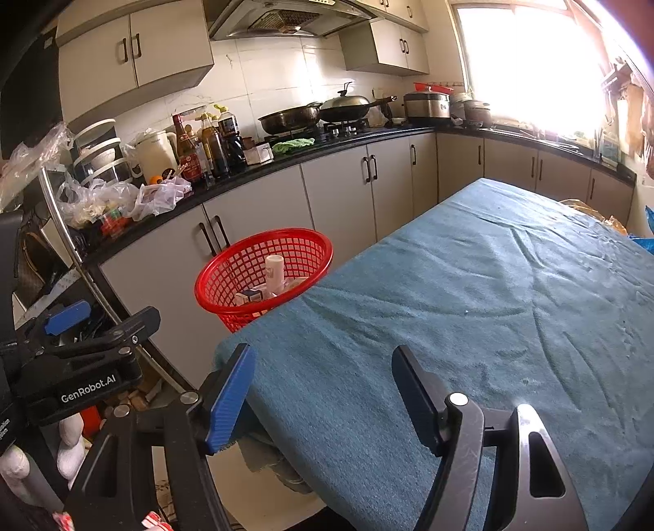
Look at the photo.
(1) Estimate the distance between the camera and the point at (431, 276). Answer in cm. Round it.
Solution: 27
(2) Estimate the distance between the camera and the point at (521, 374). Answer in cm. Round it.
Solution: 15
(3) Estimate the distance between the camera and the point at (282, 130). Answer in cm. Round it.
Solution: 102
